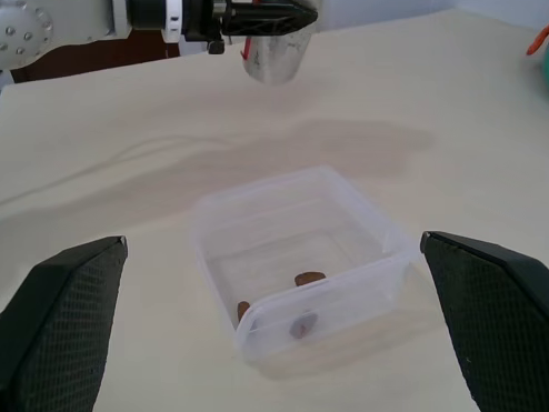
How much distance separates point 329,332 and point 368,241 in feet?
0.265

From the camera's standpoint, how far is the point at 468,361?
85mm

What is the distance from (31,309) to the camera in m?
0.062

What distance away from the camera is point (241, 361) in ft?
0.781

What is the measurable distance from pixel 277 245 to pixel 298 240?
15mm

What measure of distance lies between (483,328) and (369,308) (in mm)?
183

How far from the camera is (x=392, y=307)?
265 millimetres

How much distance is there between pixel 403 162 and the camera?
40.1 cm

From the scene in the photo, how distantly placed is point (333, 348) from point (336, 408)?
0.115ft

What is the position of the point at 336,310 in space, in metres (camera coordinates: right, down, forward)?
(0.035, 0.059, 0.251)

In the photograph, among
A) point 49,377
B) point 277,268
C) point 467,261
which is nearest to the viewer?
point 49,377

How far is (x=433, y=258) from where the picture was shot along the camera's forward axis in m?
0.101

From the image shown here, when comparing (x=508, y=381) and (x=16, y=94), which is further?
(x=16, y=94)

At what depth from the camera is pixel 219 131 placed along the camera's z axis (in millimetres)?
462

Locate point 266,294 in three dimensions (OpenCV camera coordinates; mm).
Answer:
(-5, 56, 273)

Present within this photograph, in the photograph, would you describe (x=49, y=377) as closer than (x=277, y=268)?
Yes

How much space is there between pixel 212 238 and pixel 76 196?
0.151 m

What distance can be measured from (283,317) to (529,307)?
172 mm

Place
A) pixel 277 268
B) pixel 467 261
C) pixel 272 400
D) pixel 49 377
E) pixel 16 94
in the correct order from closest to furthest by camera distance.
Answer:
pixel 49 377, pixel 467 261, pixel 272 400, pixel 277 268, pixel 16 94

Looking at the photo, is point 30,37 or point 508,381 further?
point 30,37

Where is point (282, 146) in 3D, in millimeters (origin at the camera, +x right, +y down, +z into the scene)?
(8, -59, 434)

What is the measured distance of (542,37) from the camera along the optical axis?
57.4cm

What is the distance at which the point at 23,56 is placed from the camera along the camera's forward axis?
0.868 feet
